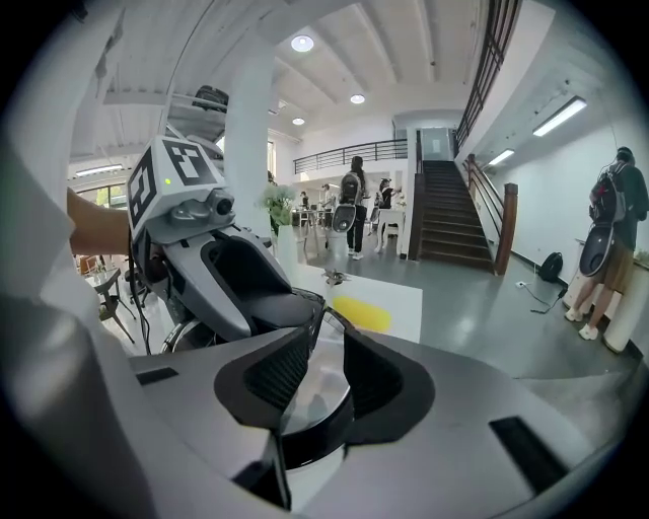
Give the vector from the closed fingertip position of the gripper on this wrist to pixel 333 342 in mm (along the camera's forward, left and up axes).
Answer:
(195, -21, -137)

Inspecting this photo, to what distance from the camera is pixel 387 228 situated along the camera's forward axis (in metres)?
2.85

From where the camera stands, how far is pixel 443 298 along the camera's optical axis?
1239 millimetres

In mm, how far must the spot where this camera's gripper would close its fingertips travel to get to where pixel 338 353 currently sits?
224

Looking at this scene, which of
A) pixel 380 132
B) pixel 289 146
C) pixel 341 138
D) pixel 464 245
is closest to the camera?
pixel 464 245

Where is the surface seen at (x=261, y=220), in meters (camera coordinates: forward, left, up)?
(1.069, 0.481, 0.245)

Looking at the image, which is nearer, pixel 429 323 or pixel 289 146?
pixel 429 323

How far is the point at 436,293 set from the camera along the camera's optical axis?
1.33m

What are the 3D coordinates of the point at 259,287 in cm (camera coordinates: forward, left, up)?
(17.6, 8.2, -4.1)

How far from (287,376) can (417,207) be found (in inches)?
96.97

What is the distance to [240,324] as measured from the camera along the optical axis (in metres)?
0.10

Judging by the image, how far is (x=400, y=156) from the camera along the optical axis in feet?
17.44

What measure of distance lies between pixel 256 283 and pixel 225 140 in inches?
49.26

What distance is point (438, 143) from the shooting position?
4846 millimetres

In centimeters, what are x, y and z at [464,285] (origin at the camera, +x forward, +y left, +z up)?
(137.3, -157.3, -36.2)

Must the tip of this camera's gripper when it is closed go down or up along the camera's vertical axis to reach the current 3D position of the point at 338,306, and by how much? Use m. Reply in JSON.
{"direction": "down", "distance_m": 0.084}

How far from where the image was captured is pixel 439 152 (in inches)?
192.74

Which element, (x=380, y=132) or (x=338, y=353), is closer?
(x=338, y=353)

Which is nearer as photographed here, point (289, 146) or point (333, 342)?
point (333, 342)

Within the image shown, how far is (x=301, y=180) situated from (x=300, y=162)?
0.98 metres

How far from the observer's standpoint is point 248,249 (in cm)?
16.8

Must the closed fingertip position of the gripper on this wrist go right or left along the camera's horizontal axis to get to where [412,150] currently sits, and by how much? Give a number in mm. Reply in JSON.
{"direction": "right", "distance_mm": 1279}

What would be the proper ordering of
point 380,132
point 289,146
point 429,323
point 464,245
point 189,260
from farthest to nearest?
point 289,146 → point 380,132 → point 464,245 → point 429,323 → point 189,260

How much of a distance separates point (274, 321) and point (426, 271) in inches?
86.31

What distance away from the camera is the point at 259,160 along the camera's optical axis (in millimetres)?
946

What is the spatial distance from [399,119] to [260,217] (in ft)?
25.80

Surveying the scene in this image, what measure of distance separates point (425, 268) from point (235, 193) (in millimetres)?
2316
